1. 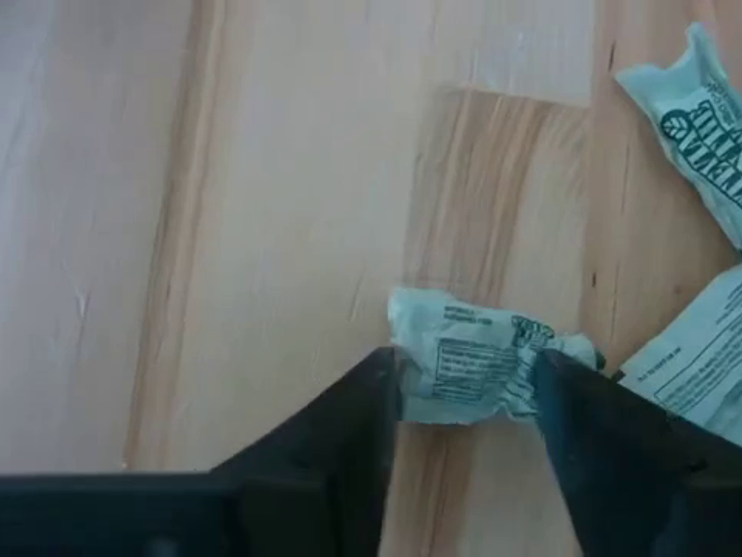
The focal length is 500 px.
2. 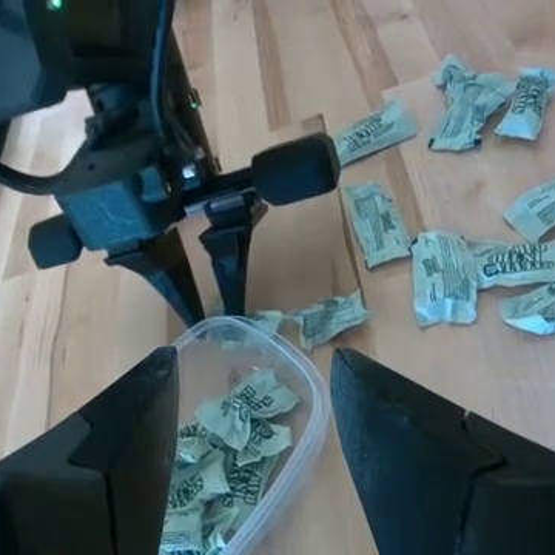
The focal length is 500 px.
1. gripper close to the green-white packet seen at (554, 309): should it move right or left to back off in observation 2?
Left
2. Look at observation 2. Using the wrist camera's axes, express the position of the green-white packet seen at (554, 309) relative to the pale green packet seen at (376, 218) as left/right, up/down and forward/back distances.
6.1cm to the right, then 5.2cm down, then 7.0cm back
